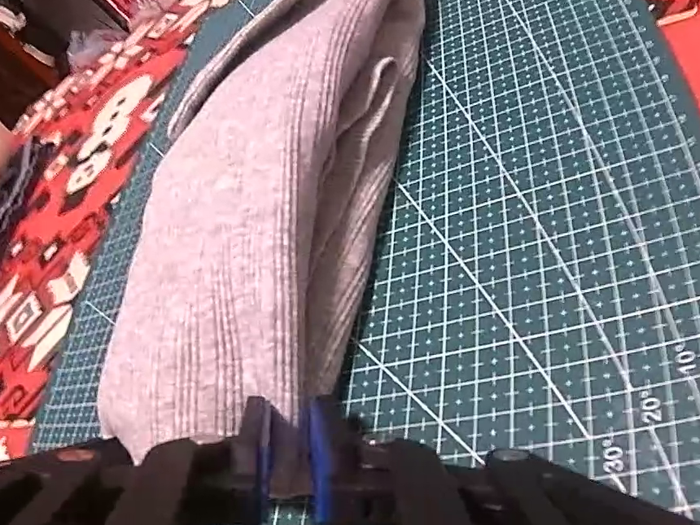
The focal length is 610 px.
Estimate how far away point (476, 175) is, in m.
0.193
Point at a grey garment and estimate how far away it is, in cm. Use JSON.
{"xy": [249, 272], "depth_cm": 16.3}
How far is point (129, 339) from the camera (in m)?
0.180
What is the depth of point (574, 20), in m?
0.203
